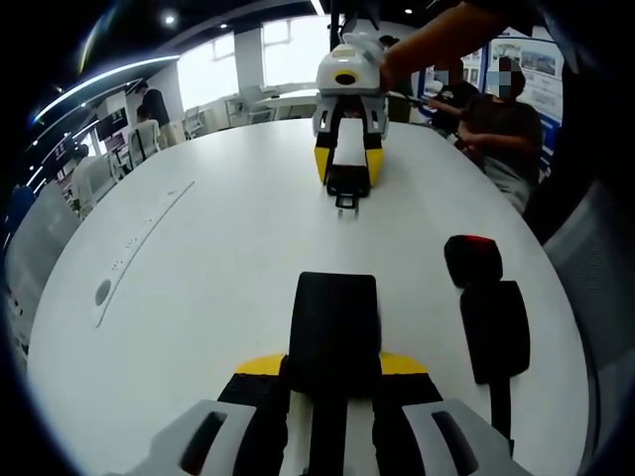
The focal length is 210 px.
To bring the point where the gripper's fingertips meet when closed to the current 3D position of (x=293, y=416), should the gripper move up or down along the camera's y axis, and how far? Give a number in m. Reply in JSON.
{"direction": "down", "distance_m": 0.037}

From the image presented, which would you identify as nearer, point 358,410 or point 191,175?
point 358,410

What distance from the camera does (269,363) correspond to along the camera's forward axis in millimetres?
89

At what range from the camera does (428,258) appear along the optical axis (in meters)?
0.17

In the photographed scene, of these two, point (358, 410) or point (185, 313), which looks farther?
point (185, 313)

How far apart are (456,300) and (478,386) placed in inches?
2.84

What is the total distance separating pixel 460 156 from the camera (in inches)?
15.24

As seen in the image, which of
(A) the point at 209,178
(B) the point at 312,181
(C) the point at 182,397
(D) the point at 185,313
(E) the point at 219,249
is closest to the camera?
(C) the point at 182,397

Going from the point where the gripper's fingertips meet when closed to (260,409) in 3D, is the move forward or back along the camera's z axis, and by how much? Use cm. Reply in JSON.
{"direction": "back", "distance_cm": 5.9}

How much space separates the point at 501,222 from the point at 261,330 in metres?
0.31

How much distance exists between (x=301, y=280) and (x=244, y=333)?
61 millimetres

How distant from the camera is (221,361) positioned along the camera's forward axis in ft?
0.38

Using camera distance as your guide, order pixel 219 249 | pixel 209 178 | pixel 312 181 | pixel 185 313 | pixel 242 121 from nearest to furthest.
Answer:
pixel 185 313 < pixel 219 249 < pixel 312 181 < pixel 209 178 < pixel 242 121

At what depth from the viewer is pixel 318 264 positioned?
0.17 m

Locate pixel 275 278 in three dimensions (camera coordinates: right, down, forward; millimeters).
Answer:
(-42, 20, 165)

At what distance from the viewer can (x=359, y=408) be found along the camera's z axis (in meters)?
0.10

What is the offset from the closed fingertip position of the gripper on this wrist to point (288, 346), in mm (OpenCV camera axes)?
(-29, 2, 11)

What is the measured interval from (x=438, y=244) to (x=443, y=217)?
0.05 meters

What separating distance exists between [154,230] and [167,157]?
49.5cm

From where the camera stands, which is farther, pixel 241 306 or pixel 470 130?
pixel 470 130

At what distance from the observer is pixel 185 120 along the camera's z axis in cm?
278.8

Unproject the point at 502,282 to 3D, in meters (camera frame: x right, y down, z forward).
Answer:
(0.133, 0.021, 0.118)

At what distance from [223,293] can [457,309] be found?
0.19 m

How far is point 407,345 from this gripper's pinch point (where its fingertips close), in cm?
5.1

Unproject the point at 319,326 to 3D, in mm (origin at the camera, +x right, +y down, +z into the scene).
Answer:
(-4, 37, 103)

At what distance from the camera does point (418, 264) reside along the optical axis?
0.17 metres

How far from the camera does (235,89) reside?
9.877 feet
